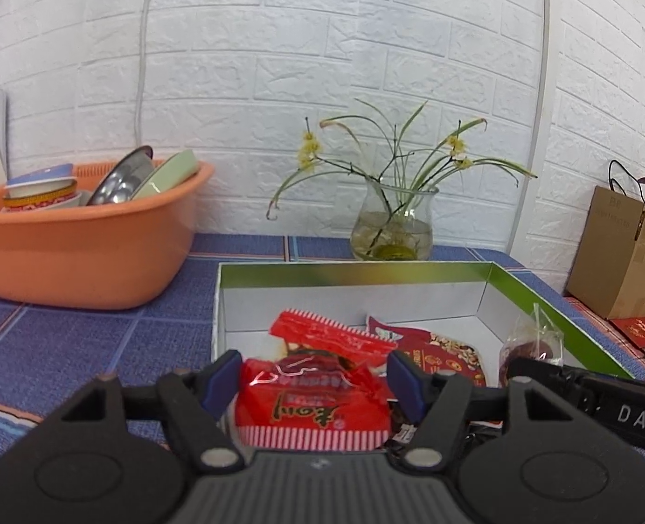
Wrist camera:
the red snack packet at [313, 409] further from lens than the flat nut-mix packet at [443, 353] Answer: No
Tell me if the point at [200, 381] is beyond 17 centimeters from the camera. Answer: No
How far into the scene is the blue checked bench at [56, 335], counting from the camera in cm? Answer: Roughly 25.6 centimeters
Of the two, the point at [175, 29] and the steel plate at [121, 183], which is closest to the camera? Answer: The steel plate at [121, 183]
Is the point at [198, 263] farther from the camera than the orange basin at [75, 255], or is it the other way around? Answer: The point at [198, 263]
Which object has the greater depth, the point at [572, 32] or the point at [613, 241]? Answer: The point at [613, 241]
